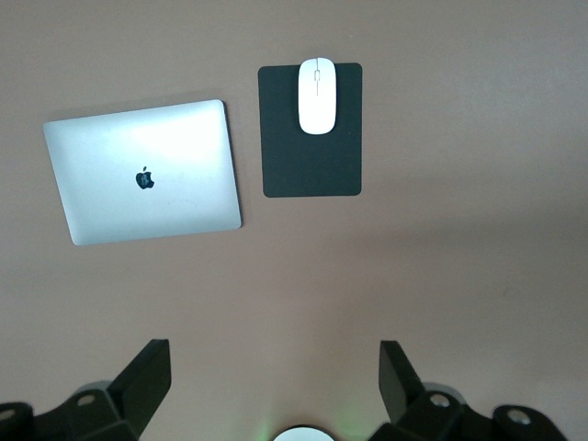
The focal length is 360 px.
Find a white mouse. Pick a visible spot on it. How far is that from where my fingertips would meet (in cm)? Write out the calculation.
Where the fingertips would meet: at (274, 359), depth ≈ 16.4 cm
White mouse: at (317, 77), depth ≈ 54.2 cm
Ahead = object depth - fingertip depth = 54.2 - 16.4 = 37.8 cm
Right of the fingertips ≈ 4.2 cm
Down from the fingertips ≈ -28.7 cm
Distance = sqrt(ahead^2 + right^2 + down^2) = sqrt(37.8^2 + 4.2^2 + (-28.7)^2) = 47.6 cm
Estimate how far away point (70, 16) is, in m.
0.553
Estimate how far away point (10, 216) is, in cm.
62.6
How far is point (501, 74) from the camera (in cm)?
55.4
